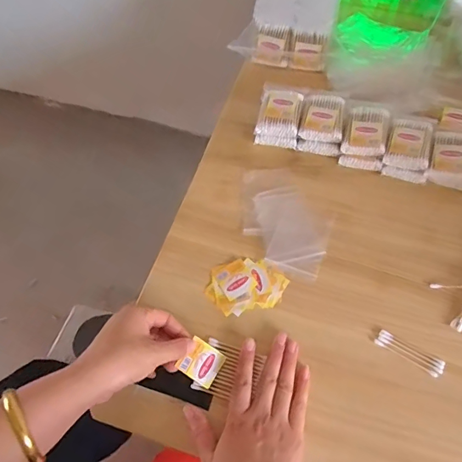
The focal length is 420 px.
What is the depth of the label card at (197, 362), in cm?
45.5
